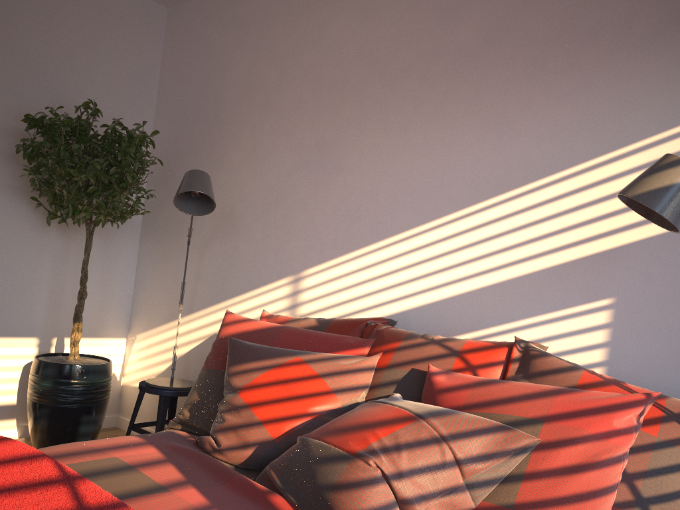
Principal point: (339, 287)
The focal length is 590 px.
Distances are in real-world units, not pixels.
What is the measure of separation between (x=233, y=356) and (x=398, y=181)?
1.15 m

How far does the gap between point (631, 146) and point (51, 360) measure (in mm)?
3087

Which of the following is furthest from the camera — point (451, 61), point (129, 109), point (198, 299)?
point (129, 109)

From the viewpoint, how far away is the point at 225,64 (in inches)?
143

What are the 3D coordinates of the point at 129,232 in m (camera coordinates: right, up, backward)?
(-1.43, 0.37, -4.01)

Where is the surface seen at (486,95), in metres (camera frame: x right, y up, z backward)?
(0.63, 0.83, -2.54)

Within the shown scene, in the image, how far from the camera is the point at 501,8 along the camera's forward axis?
2.53m

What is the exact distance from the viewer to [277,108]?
10.9 ft

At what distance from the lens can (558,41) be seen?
236cm

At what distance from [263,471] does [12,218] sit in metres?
2.50

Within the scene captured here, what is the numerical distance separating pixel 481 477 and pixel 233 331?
4.39ft

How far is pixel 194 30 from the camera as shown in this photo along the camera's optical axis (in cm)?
386

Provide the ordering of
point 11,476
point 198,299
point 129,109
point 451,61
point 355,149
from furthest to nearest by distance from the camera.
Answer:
point 129,109 → point 198,299 → point 355,149 → point 451,61 → point 11,476

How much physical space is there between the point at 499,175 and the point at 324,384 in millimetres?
1152

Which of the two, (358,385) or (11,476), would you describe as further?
(358,385)

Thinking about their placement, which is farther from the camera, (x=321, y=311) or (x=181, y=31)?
(x=181, y=31)

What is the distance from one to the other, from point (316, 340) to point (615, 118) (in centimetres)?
143

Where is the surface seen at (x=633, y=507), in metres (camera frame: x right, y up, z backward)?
(0.81, -0.61, -1.62)

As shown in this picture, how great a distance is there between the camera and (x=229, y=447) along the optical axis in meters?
1.95

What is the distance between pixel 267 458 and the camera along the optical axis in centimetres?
194

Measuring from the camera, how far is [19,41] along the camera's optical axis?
3.35 m

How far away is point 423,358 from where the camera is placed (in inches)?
87.9

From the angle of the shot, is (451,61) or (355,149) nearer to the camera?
(451,61)
